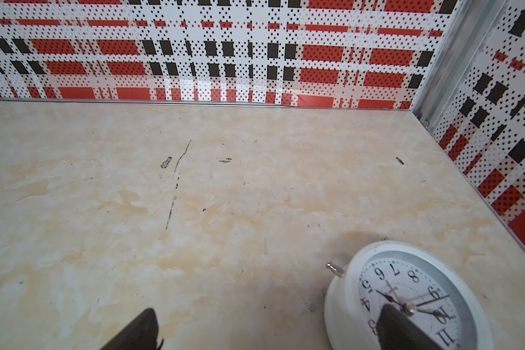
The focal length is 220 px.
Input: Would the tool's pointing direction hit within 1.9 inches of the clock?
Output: No
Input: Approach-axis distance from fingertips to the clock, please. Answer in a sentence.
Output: That'd be 2.0 inches.
